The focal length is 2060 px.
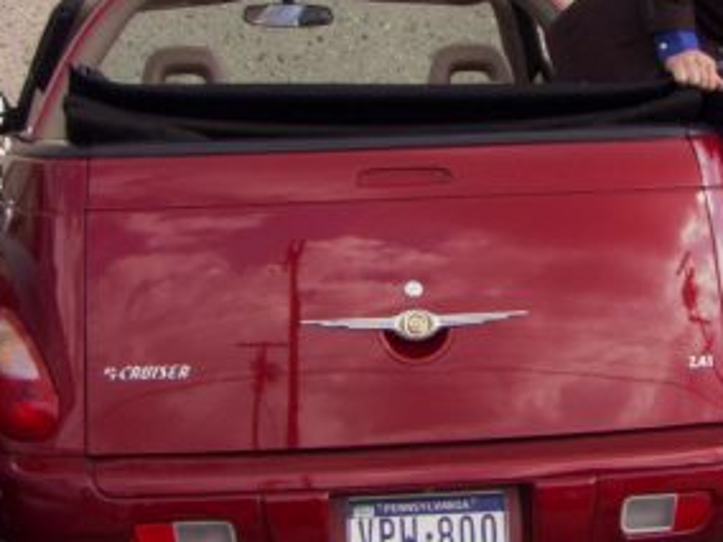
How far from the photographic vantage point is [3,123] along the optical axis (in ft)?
18.5

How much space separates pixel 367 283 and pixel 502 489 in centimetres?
47

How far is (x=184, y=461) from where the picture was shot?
385 cm

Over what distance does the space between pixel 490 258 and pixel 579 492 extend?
1.57ft

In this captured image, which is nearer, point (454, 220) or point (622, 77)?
point (454, 220)

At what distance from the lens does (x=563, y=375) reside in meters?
3.89

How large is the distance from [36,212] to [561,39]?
163cm

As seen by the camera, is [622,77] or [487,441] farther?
[622,77]

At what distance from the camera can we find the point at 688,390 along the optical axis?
393 cm

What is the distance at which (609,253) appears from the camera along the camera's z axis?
3.97 metres

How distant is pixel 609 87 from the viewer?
4.30m

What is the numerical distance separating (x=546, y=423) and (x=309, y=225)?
1.94 feet

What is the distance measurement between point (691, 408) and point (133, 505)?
107 centimetres

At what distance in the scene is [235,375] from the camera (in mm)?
3859

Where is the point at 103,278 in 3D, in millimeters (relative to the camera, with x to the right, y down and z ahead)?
(-485, 14, 3934)

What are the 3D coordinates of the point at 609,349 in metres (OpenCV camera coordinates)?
(0.47, 0.15, 3.91)

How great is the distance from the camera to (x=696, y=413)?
3935 mm

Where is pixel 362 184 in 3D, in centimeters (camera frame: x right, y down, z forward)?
(0, -17, 401)

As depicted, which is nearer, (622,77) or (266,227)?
(266,227)

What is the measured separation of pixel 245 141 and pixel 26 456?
766mm

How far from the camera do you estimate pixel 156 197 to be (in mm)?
3991
